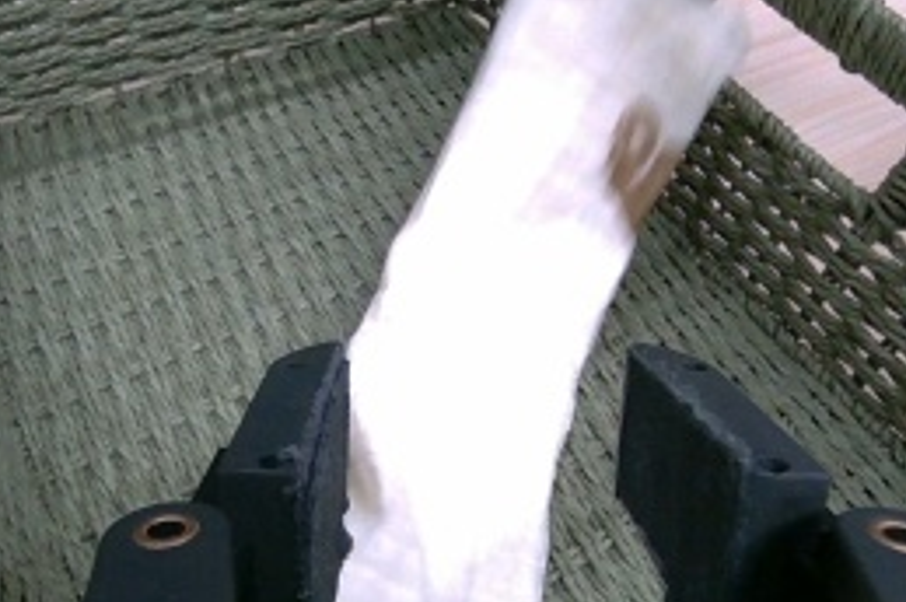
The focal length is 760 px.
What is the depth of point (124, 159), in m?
0.317
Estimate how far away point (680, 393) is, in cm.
8.7
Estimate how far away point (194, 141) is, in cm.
32.5
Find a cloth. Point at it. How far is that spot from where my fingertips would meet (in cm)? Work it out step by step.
Where the fingertips would meet: pixel (484, 407), depth ≈ 11.4 cm
Cloth: pixel (617, 43), depth ≈ 23.6 cm
Forward = object depth − fingertip depth = 23.6 − 11.4 = 12.2 cm
Right of the fingertips ≈ 5.2 cm
Down from the fingertips ≈ -10.5 cm
Distance = √(forward² + right² + down²) = √(12.2² + 5.2² + (-10.5)²) = 16.9 cm
